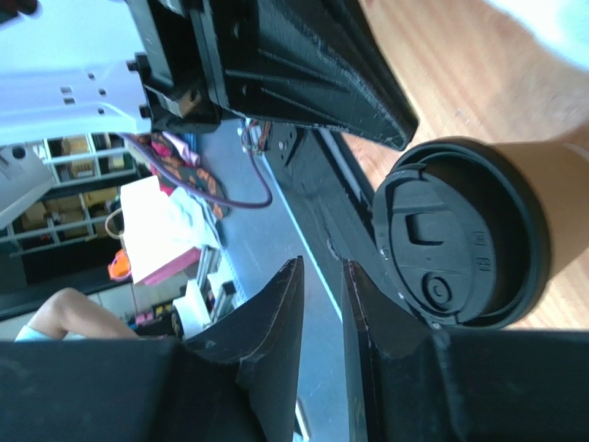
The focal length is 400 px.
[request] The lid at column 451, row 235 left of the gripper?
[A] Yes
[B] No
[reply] [B]
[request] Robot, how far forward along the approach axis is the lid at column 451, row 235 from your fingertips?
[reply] 0.016 meters.
